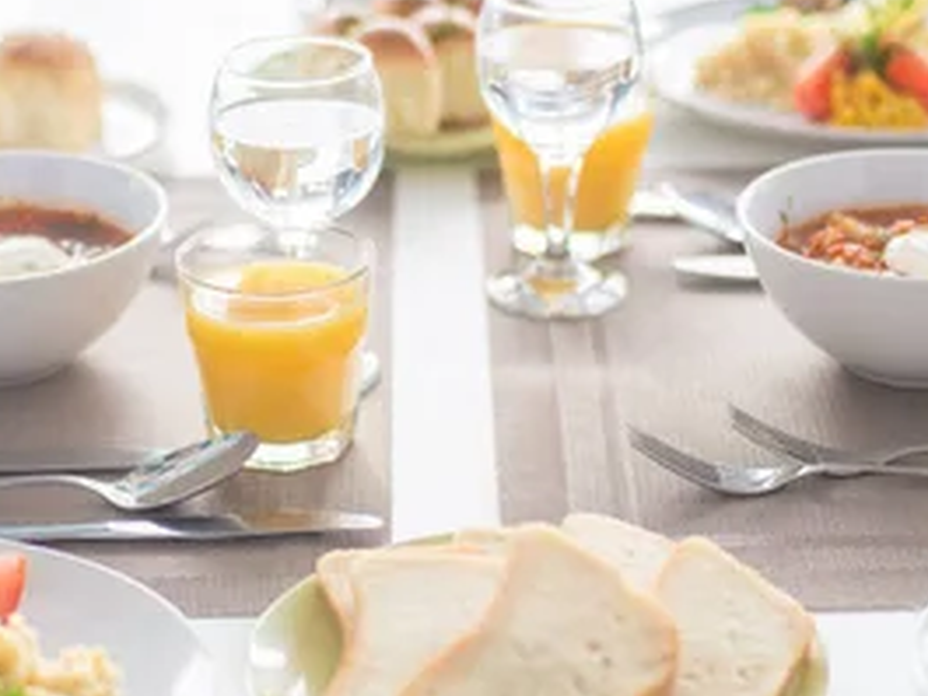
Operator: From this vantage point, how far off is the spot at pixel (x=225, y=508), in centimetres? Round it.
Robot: About 160 centimetres.
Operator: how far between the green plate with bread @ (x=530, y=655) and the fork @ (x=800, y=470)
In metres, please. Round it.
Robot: About 0.26 metres.
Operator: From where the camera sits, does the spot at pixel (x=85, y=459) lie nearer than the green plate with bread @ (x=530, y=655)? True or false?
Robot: False.
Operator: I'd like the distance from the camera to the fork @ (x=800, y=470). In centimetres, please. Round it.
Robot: About 161 centimetres.
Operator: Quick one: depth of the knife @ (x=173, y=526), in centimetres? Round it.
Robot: About 158 centimetres.
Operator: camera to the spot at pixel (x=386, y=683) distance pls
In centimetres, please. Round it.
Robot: About 140 centimetres.
